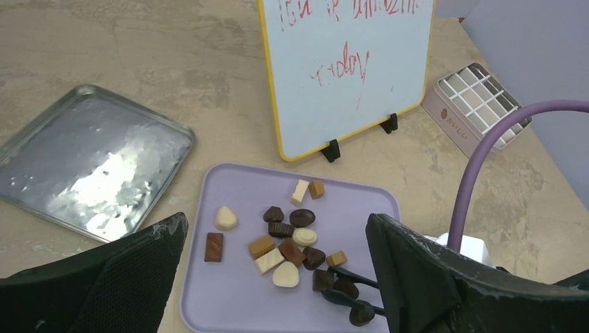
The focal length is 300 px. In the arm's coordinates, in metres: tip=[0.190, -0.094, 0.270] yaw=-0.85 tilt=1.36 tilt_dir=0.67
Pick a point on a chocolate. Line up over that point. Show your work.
Chocolate: pixel (292, 243)
Where the gripper would land: (235, 291)
Offset right in the image ~ 0.065 m
Offset up in the image ~ 0.060 m
Image right, in the arm's axes = (cos(yaw), sin(yaw)) = (cos(-0.85), sin(-0.85)) = (0.660, -0.751)
Image up, in the arm's axes = (-sin(yaw), cos(yaw)) = (0.751, 0.660)
Move = offset right * image right + offset up * image up = 0.065 * (0.660, -0.751) + 0.060 * (0.751, 0.660) = (0.088, -0.009) m
New position = tip + move = (0.190, -0.094) + (0.088, -0.009) = (0.278, -0.103) m
Length of the move = sqrt(0.088**2 + (-0.009)**2) = 0.088 m
Lined up before moving (within 0.02 m)? 0.088 >= 0.02, so no
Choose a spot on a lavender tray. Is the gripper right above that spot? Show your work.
Lavender tray: pixel (230, 299)
Where the gripper would land: (235, 291)
Offset right in the image ~ -0.006 m
Offset up in the image ~ -0.010 m
Image right, in the arm's axes = (cos(yaw), sin(yaw)) = (cos(-0.85), sin(-0.85)) = (0.660, -0.751)
Image up, in the arm's axes = (-sin(yaw), cos(yaw)) = (0.751, 0.660)
Move = offset right * image right + offset up * image up = -0.006 * (0.660, -0.751) + (-0.010) * (0.751, 0.660) = (-0.011, -0.002) m
New position = tip + move = (0.190, -0.094) + (-0.011, -0.002) = (0.179, -0.096) m
Length of the move = sqrt((-0.011)**2 + (-0.002)**2) = 0.011 m
Lined up (within 0.02 m)? 0.011 < 0.02, so yes
